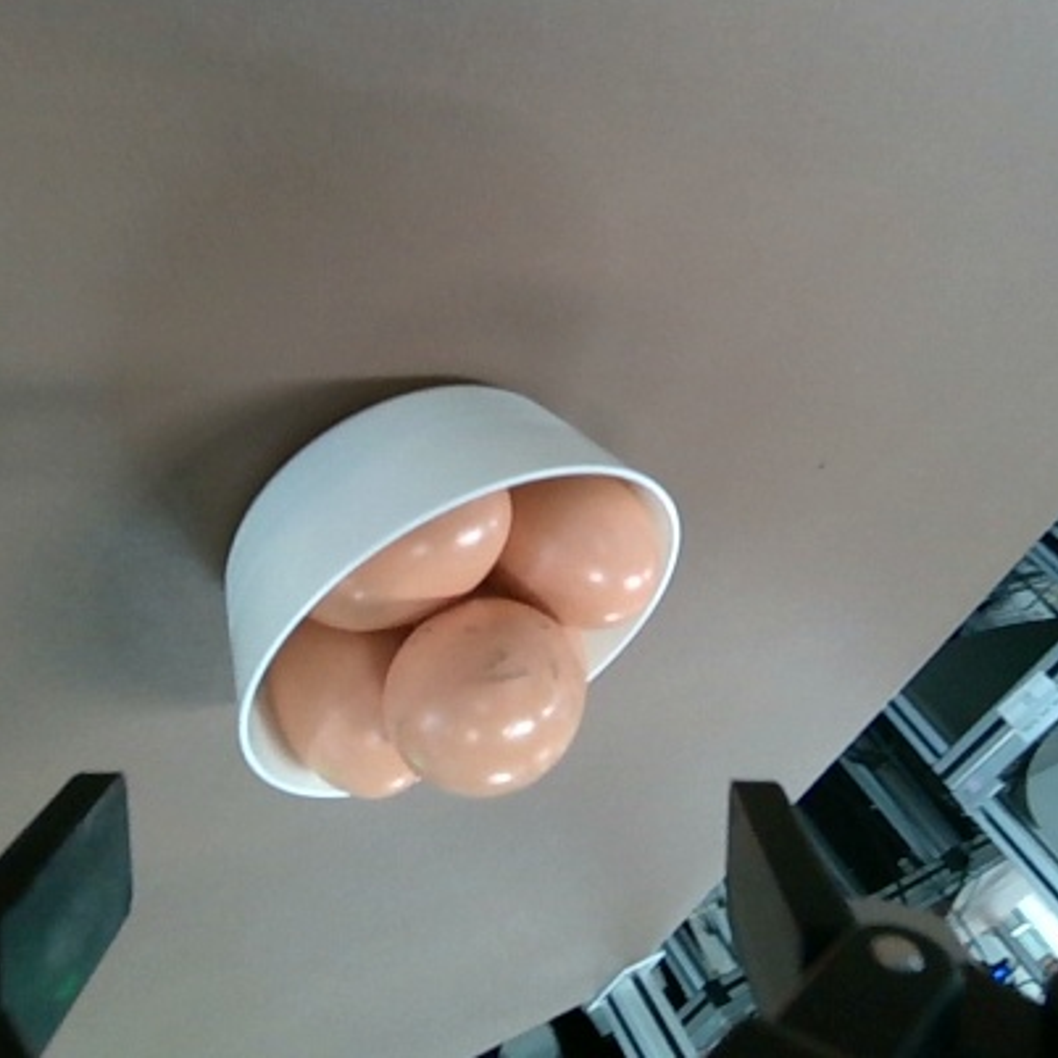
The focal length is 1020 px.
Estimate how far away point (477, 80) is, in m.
0.198
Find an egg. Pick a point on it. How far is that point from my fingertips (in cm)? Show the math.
Where the fingertips would meet: pixel (436, 801), depth ≈ 16.4 cm
Egg: pixel (482, 704), depth ≈ 21.9 cm
Ahead = object depth − fingertip depth = 21.9 − 16.4 = 5.5 cm
Right of the fingertips ≈ 0.6 cm
Down from the fingertips ≈ -0.1 cm
Total distance = √(ahead² + right² + down²) = √(5.5² + 0.6² + (-0.1)²) = 5.5 cm
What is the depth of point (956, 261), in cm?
33.2
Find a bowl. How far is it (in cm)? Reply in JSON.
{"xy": [419, 453], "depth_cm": 22.1}
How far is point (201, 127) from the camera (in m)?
0.177
